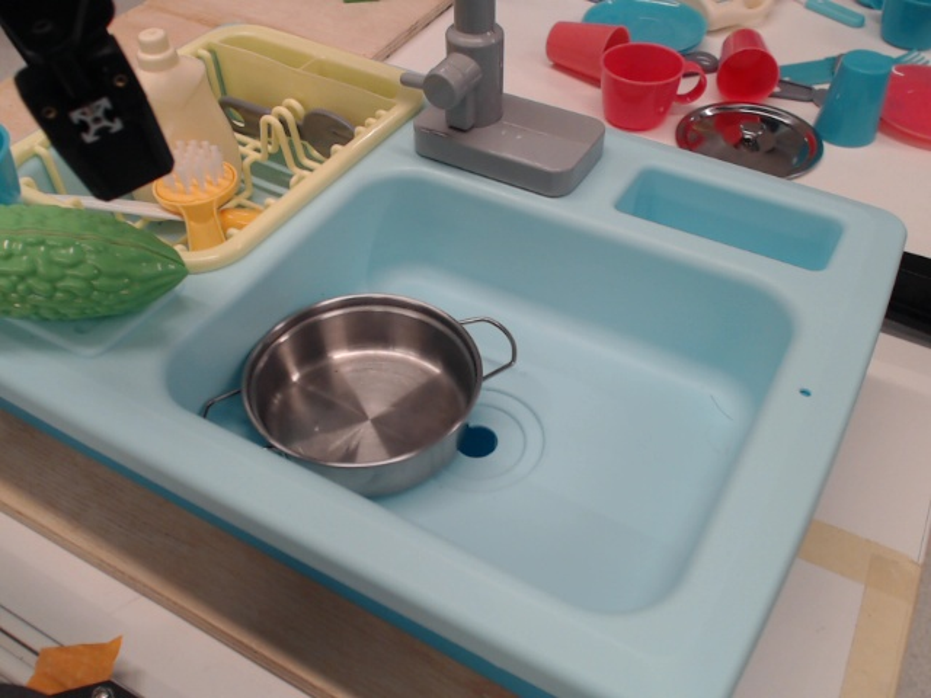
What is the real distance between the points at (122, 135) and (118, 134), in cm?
0.1
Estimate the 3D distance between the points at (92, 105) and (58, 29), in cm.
2.1
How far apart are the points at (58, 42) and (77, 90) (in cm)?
1.6
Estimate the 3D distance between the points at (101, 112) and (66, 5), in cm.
2.7
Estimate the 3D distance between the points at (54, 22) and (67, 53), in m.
0.007
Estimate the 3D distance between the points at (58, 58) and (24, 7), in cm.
1.7
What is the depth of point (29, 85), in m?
0.228
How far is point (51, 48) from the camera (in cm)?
21.4
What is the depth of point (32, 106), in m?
0.232
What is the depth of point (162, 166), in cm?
26.8
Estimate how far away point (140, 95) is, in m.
0.245
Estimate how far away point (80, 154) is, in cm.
25.0
